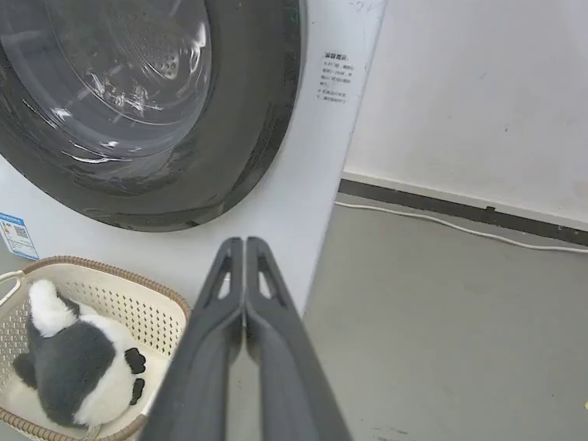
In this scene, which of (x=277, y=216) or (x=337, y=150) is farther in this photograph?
(x=277, y=216)

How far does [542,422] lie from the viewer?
640mm

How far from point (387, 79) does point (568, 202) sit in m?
0.517

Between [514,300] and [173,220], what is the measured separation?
0.730 metres

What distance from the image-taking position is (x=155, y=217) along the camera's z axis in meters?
0.485

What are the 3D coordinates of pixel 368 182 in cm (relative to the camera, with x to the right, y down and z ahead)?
(19.3, -10.2, 103.9)

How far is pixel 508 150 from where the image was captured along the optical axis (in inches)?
36.47

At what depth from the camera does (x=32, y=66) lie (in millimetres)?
459

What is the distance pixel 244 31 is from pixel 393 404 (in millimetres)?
584

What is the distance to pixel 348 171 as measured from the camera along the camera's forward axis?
103.6cm

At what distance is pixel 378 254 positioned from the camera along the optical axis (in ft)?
2.977

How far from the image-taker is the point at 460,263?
91.9 centimetres

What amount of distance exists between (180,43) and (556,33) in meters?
0.734

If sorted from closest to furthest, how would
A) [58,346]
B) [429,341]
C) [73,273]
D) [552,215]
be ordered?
[58,346]
[73,273]
[429,341]
[552,215]

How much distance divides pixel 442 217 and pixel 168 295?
2.492ft

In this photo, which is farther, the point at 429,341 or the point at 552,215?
the point at 552,215

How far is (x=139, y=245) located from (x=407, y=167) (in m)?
0.694

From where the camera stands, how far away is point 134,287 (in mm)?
555

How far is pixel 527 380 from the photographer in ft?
2.290

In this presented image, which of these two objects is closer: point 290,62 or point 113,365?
point 290,62

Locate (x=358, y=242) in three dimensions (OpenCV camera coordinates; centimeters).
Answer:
(14.9, 5.0, 93.4)

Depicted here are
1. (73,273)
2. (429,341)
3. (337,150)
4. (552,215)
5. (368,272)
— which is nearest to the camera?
(337,150)

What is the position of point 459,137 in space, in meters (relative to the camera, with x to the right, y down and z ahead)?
(0.374, -0.191, 0.931)
